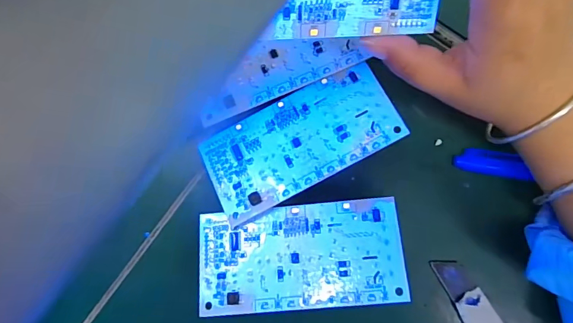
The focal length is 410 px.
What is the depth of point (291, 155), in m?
0.235
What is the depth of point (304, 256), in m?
0.232
